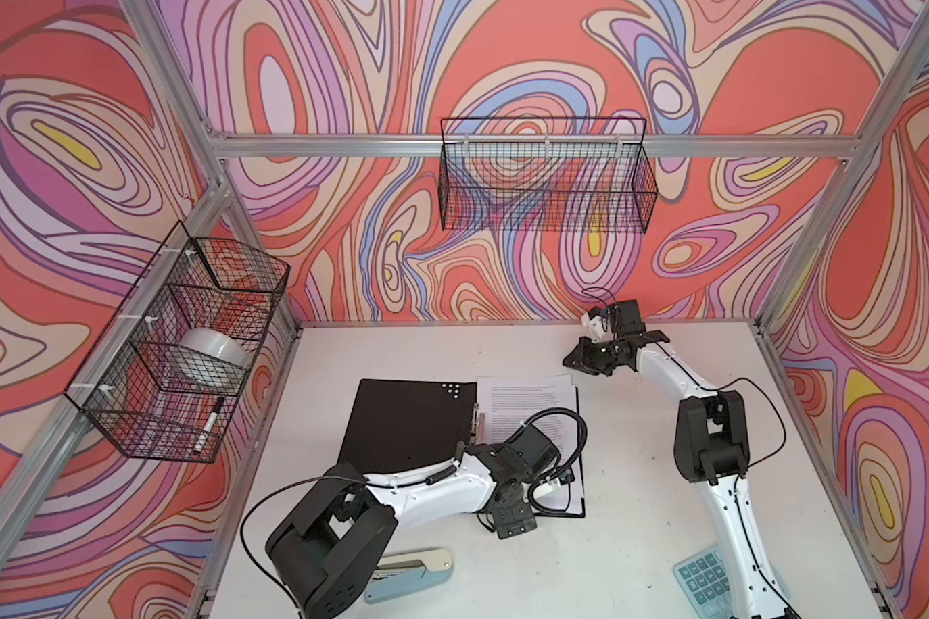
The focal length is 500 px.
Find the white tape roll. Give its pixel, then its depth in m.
(214, 342), 0.754 m
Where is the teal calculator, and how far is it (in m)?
(702, 576), 0.834 m
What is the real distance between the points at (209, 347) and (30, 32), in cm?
41.3
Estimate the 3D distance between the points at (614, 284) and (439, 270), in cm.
42.3
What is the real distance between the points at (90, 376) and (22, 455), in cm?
12.1
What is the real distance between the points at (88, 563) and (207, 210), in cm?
59.3
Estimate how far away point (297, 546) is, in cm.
48.1
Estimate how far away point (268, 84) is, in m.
0.856
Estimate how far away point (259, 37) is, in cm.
80.0
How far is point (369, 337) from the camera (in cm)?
125.3
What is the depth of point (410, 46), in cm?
82.6
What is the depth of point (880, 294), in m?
0.892
